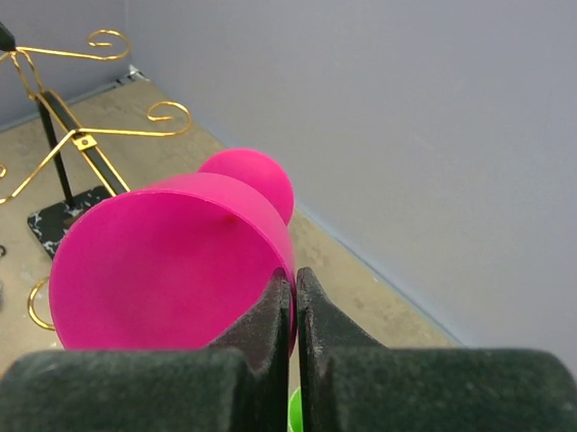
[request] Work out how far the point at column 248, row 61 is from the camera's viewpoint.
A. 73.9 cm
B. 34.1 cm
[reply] A. 73.9 cm
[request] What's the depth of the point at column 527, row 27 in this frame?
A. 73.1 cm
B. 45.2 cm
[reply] B. 45.2 cm
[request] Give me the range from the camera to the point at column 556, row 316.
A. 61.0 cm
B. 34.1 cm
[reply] A. 61.0 cm
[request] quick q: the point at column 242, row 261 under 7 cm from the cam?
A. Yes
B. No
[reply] B. No
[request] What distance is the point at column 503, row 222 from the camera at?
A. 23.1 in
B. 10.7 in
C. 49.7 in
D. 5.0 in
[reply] A. 23.1 in
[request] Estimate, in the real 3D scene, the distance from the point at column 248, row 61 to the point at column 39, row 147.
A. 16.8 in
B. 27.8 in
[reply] A. 16.8 in
